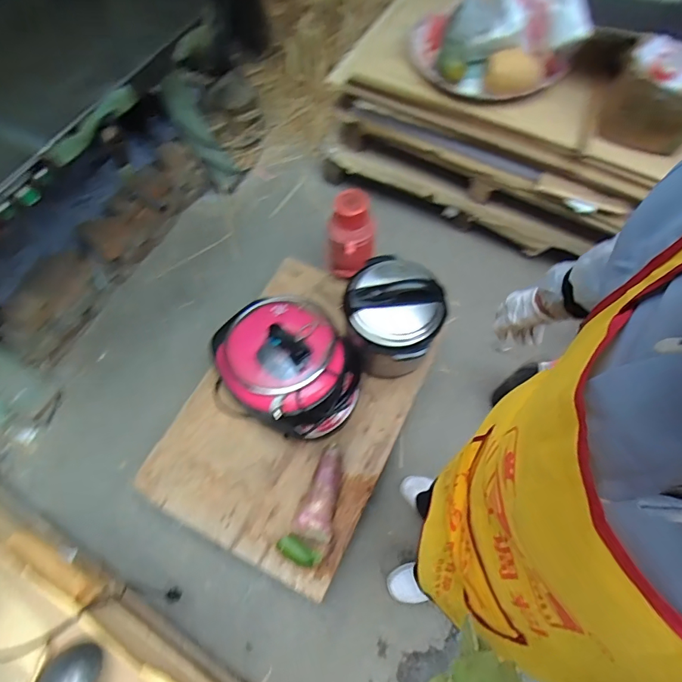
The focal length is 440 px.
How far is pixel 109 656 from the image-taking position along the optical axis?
2.524 ft

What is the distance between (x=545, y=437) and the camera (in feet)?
0.985

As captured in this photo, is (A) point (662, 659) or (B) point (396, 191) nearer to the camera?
(A) point (662, 659)

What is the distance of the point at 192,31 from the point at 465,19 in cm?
92.8

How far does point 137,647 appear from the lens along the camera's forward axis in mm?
951

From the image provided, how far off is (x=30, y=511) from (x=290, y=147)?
189.3 cm

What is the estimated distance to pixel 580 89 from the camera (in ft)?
5.157

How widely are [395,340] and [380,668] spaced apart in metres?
0.880

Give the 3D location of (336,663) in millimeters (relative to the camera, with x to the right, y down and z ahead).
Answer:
(-12, 866, 1180)

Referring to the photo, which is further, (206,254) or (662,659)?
(206,254)

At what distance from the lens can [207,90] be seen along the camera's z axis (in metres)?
2.113

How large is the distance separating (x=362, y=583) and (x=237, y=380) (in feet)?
2.283

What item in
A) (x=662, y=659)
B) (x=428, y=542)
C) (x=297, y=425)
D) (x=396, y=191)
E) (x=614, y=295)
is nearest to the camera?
(x=662, y=659)

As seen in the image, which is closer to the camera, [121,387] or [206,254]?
[121,387]

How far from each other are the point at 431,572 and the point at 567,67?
1.711 m

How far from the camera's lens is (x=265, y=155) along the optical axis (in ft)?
7.217

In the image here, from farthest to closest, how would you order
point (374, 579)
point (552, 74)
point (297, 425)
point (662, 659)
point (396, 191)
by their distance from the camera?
point (396, 191)
point (552, 74)
point (374, 579)
point (297, 425)
point (662, 659)

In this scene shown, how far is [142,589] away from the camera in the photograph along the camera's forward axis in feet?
3.645

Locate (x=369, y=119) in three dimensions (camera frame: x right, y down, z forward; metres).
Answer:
(0.115, -0.901, 1.786)

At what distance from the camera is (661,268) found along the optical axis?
0.862 feet

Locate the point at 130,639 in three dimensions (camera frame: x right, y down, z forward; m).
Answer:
(-0.459, 0.649, 0.955)

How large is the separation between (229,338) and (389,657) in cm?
98.5

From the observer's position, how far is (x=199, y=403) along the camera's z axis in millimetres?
1348
